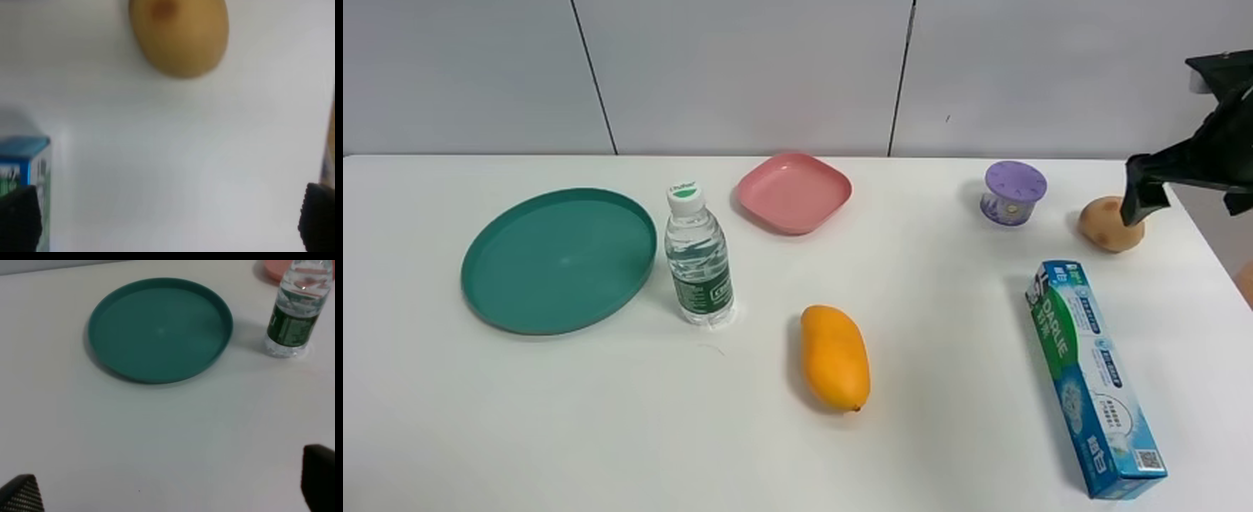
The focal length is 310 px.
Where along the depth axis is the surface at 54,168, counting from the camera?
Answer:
Approx. 227 mm.
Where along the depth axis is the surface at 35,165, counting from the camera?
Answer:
Approx. 192 mm.
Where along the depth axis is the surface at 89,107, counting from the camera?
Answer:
Approx. 223 mm.
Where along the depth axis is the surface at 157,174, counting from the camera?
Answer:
Approx. 235 mm.
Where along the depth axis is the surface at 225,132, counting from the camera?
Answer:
Approx. 236 mm.
